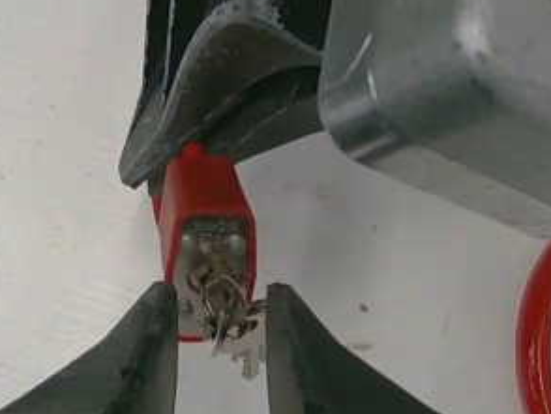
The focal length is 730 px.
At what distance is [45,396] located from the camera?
0.285ft

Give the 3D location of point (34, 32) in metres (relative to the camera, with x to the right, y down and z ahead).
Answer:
(-0.107, -0.078, 0.319)

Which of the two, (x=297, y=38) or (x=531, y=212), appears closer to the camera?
(x=531, y=212)

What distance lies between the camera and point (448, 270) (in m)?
0.32

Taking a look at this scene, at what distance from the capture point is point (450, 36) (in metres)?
0.06

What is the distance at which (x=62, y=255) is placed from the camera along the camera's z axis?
29.8cm

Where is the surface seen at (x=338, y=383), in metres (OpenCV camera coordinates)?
(0.008, 0.022, 0.093)

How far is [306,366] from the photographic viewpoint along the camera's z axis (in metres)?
0.10

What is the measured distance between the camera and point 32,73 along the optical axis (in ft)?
1.03

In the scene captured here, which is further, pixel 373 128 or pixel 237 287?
pixel 237 287

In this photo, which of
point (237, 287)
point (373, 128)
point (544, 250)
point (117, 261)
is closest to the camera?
point (373, 128)

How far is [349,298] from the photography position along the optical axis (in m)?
0.31

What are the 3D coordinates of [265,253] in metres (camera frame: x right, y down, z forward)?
(-0.005, 0.020, 0.311)

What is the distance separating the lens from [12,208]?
0.30 metres

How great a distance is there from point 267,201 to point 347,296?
0.175 ft

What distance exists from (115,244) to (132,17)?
0.10 meters

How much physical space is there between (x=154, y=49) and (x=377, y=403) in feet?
0.47

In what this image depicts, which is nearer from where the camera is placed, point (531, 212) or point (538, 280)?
point (531, 212)

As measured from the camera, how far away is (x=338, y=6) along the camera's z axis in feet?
0.27

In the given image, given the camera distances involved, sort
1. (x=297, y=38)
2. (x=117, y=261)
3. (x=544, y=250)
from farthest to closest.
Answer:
1. (x=544, y=250)
2. (x=117, y=261)
3. (x=297, y=38)

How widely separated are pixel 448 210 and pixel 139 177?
0.16 meters

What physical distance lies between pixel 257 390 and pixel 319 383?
0.692 ft

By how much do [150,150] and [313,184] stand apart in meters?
0.13
